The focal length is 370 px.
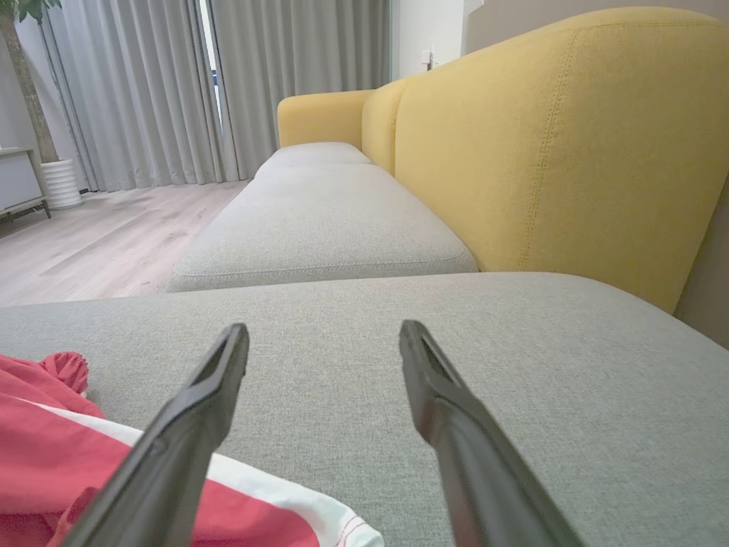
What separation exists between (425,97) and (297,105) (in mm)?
1743

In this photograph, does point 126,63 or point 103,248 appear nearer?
point 103,248

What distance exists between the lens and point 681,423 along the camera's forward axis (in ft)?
0.826

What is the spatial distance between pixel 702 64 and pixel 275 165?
58.95 inches

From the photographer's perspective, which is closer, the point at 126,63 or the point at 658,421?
the point at 658,421

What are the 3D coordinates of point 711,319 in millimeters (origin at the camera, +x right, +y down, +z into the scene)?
(541, 73, 628)

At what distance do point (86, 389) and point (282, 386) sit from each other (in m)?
0.153

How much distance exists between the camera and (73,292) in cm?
130.9

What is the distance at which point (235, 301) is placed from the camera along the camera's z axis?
1.328 ft

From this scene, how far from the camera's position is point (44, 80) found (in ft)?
9.696

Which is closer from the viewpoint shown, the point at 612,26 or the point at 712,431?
the point at 712,431

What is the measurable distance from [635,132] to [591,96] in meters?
0.077

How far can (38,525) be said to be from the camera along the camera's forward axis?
141 mm

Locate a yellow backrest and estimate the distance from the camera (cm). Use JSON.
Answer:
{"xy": [560, 137], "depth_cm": 54.9}

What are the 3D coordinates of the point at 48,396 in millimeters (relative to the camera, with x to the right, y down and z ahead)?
(-189, 73, 195)

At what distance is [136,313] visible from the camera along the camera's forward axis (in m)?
0.378

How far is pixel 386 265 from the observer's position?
25.03 inches

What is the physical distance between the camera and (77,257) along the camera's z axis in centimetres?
169.1
